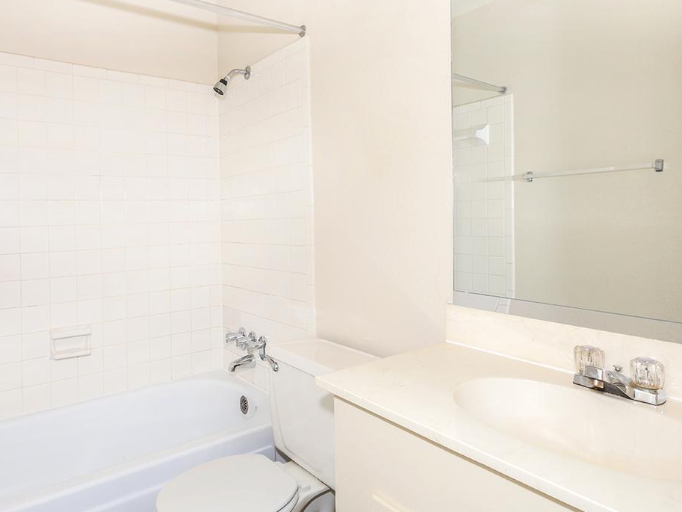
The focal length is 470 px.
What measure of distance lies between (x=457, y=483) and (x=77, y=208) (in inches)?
84.4

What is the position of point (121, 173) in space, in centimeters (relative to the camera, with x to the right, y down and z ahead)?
(-110, -41, 236)

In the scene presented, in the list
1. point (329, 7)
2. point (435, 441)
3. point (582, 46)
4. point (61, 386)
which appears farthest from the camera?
point (61, 386)

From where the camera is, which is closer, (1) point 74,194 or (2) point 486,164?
(2) point 486,164

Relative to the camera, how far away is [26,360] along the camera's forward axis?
2.11 meters

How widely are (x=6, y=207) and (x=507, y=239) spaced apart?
2.08m

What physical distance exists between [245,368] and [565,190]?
180 centimetres

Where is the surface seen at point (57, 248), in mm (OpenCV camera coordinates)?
(-1327, -34, 2183)

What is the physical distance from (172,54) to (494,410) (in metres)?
2.37

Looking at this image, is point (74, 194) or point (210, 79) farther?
point (210, 79)

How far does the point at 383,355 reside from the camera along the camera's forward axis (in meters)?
1.60

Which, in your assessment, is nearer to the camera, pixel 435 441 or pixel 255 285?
pixel 435 441

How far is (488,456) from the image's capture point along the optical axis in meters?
0.71

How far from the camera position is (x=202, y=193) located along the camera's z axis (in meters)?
2.60

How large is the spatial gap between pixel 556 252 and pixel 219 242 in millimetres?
1920

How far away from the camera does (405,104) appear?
150cm

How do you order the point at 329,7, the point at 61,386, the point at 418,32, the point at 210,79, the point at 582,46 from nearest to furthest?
the point at 582,46 → the point at 418,32 → the point at 329,7 → the point at 61,386 → the point at 210,79

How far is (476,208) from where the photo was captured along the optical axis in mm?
1341

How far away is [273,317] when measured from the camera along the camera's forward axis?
2174mm

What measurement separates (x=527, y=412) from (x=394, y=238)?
696 mm

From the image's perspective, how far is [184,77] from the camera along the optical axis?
2.55 meters

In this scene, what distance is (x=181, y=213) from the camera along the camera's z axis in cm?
253

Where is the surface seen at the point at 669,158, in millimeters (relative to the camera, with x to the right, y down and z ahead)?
(660, -194, 965)
